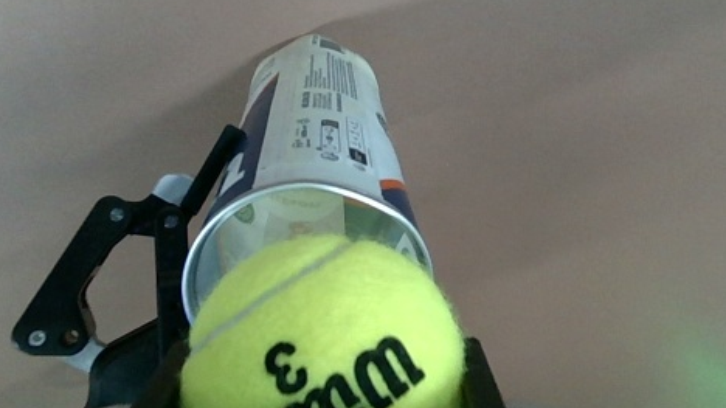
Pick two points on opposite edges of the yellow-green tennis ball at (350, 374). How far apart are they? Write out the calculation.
Real size ≈ 6.1 cm
Edge pixels: (182, 374), (461, 374)
Size in pixels = 461 - 182 = 279 px
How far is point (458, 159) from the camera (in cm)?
40.1
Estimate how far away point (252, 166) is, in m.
0.19
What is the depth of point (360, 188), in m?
0.18
